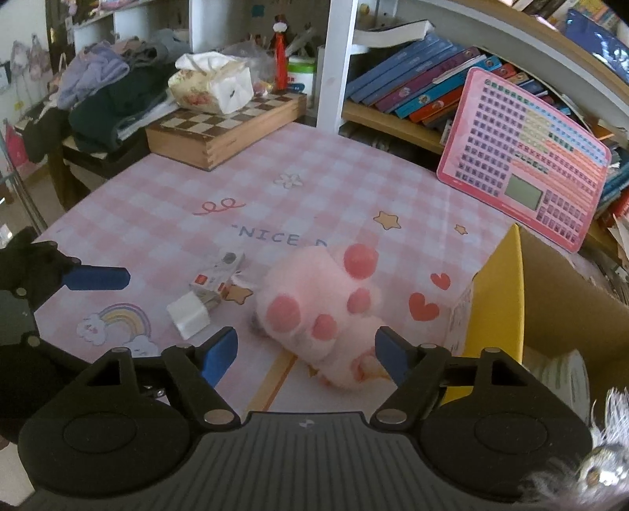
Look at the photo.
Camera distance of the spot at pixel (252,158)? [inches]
Approx. 16.7 inches.
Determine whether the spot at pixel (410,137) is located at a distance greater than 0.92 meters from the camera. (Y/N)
N.
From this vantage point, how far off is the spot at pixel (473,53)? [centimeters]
Approx. 35.3 centimeters.
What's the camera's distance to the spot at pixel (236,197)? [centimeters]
Approx. 35.8 centimeters.
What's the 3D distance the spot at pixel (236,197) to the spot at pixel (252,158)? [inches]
Approx. 4.0 inches.
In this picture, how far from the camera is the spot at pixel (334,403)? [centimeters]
Approx. 20.7 centimeters.
